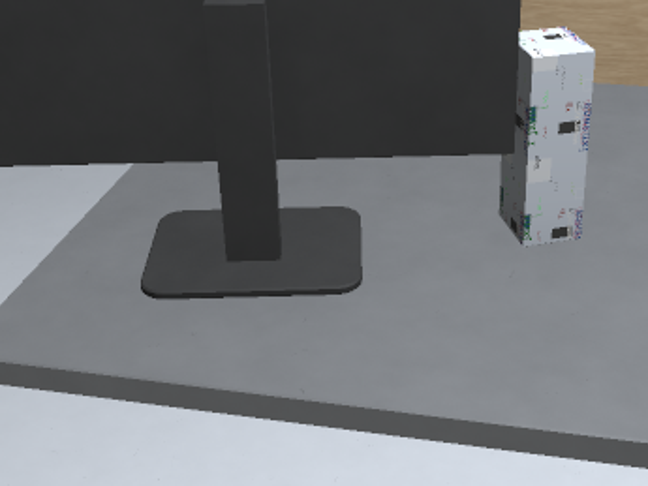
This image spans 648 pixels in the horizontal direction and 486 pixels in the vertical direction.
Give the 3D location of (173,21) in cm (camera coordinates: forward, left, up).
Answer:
(105.4, 14.0, 20.7)

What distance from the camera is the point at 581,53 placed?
3.533ft

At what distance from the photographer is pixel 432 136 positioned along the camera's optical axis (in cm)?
110.8

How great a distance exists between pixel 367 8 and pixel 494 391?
0.371 m

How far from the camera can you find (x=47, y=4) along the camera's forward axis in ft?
3.442

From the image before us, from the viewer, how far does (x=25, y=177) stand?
2.854 m

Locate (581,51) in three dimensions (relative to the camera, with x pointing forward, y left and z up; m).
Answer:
(1.077, -0.250, 0.186)

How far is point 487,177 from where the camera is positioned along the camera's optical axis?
131.8cm

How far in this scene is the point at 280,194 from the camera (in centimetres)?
130.0

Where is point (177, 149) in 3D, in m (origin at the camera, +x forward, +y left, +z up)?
(1.120, 0.144, 0.093)

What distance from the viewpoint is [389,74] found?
3.530 ft

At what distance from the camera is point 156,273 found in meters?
1.139

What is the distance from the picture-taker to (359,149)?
3.662 ft

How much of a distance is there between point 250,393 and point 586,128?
43.2 cm

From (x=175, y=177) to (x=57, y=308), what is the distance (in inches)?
11.44
